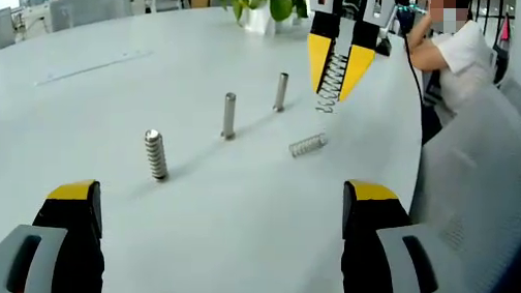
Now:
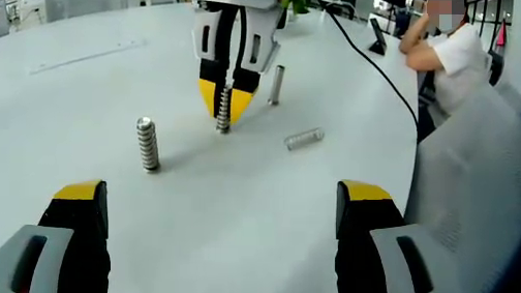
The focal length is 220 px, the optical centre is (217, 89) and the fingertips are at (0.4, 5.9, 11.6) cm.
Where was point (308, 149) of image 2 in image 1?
[312, 155]
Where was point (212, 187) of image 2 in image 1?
[218, 194]
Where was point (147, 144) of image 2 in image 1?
[155, 154]
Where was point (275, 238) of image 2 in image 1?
[281, 242]
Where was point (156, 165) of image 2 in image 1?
[164, 174]
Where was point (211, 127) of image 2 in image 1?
[216, 135]
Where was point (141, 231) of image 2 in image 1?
[149, 237]
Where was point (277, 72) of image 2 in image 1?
[281, 80]
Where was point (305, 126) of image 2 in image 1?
[309, 132]
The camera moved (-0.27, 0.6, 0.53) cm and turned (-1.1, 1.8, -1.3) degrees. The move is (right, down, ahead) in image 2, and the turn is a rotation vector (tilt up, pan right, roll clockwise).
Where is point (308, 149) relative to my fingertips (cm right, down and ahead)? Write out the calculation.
In image 1: (312, 155)
Lens distortion: too large to triangulate
Depth by eye ≈ 23.1 cm
Right of the camera ≈ 10.5 cm
Down from the camera ≈ 6.9 cm
Offset = (right, down, depth) − fingertips = (10.5, 6.9, 23.1) − (0.4, 5.9, 11.6) = (10.1, 1.0, 11.5) cm
Would closing now pinch that exact spot? no
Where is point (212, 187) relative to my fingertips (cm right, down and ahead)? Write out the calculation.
In image 1: (218, 194)
Lens distortion: small
With the camera's turn undone = (218, 194) rotated by (1.1, -1.8, 1.3) degrees = (209, 189)
Shift in x = 209 − 212 = -3 px, too small to triangulate
Depth by eye ≈ 18.3 cm
Right of the camera ≈ -0.4 cm
Down from the camera ≈ 8.8 cm
Offset = (right, down, depth) − fingertips = (-0.4, 8.8, 18.3) − (0.4, 5.9, 11.6) = (-0.8, 2.9, 6.7) cm
Would closing now pinch that exact spot? no
